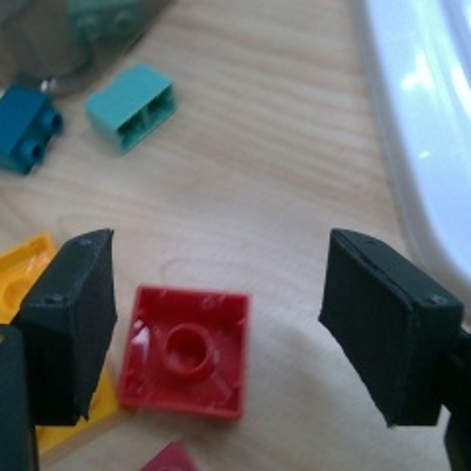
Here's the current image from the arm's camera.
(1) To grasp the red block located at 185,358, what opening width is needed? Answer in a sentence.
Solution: My estimate is 34 millimetres.
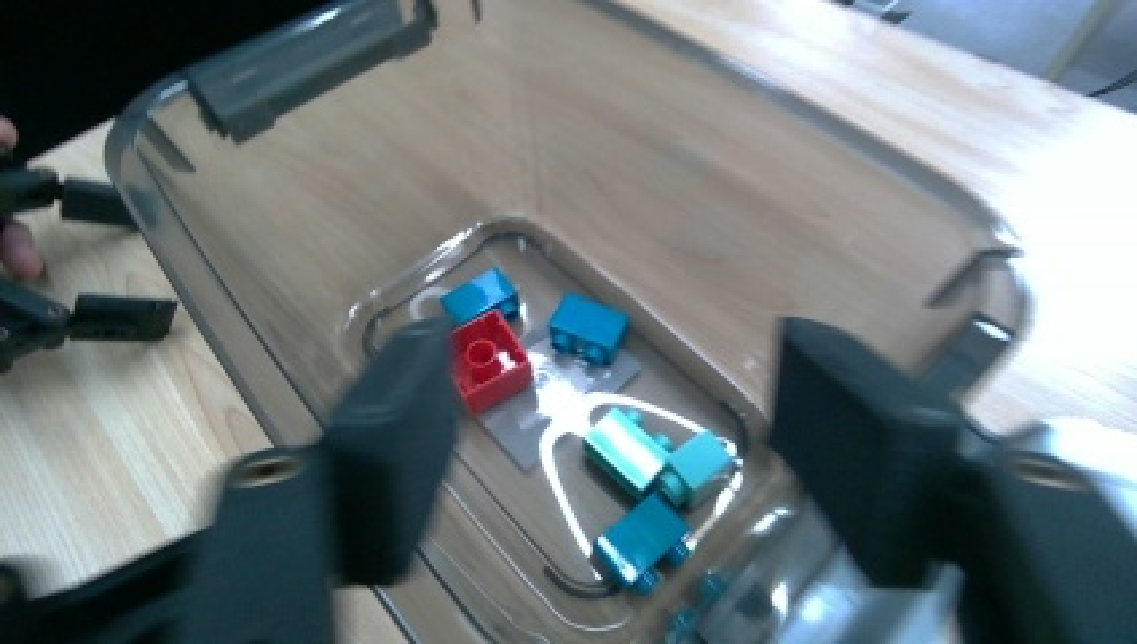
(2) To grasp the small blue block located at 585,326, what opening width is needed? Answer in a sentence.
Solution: My estimate is 31 millimetres.
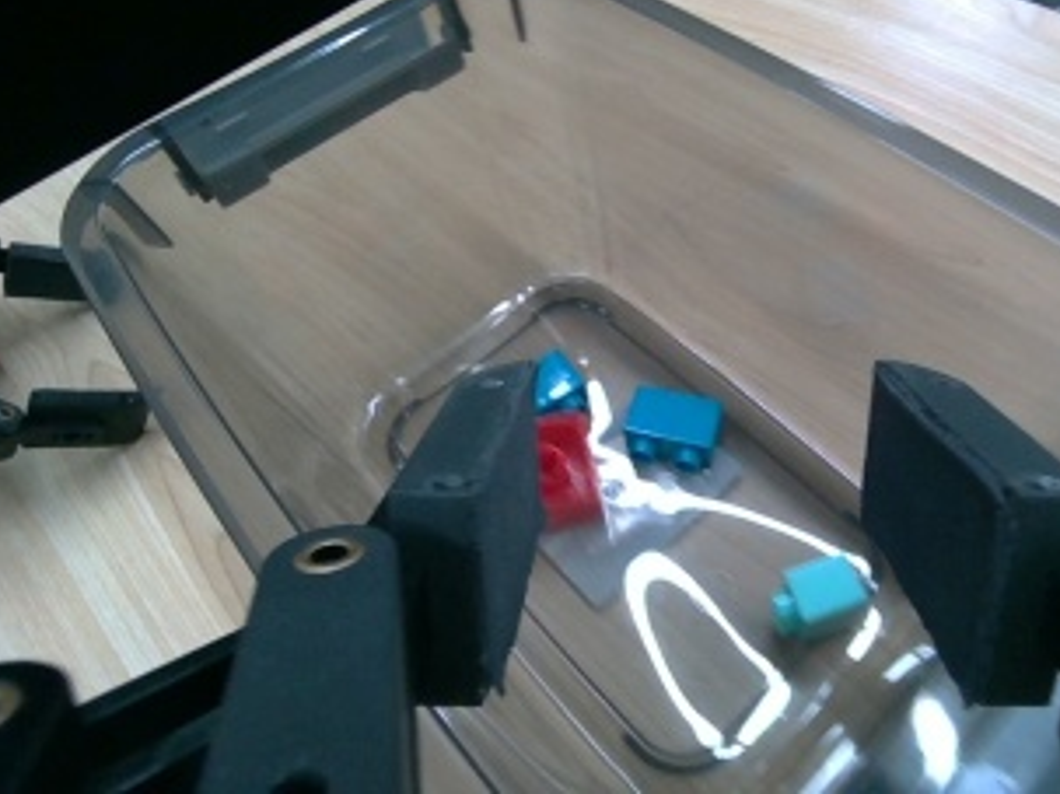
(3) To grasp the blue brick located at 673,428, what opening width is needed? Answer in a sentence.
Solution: My estimate is 23 millimetres.
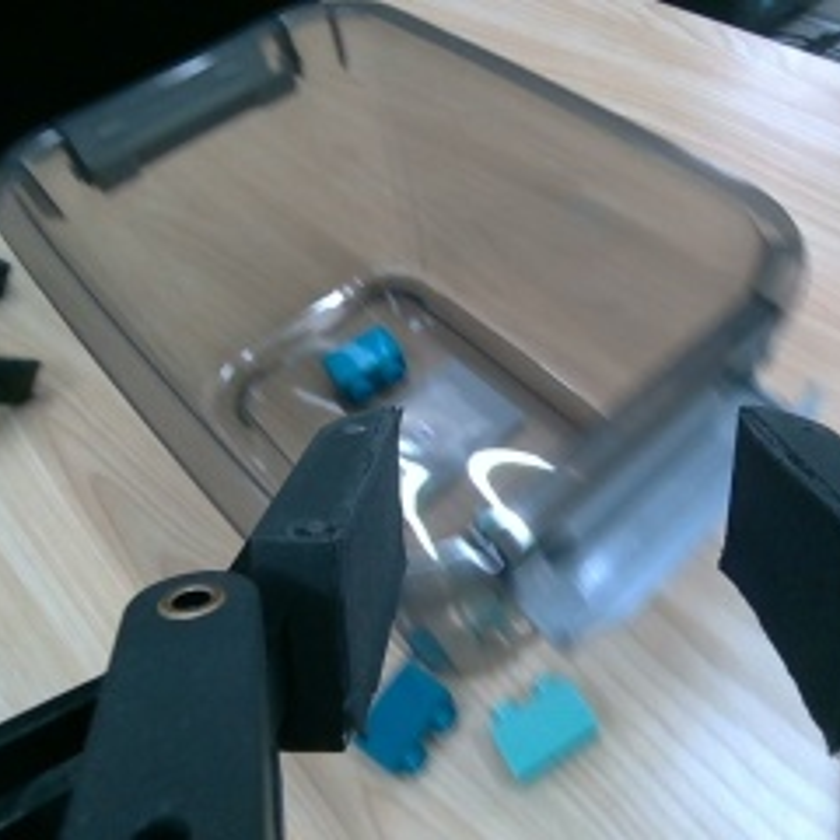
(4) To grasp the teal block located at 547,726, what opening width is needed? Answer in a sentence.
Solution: My estimate is 21 millimetres.
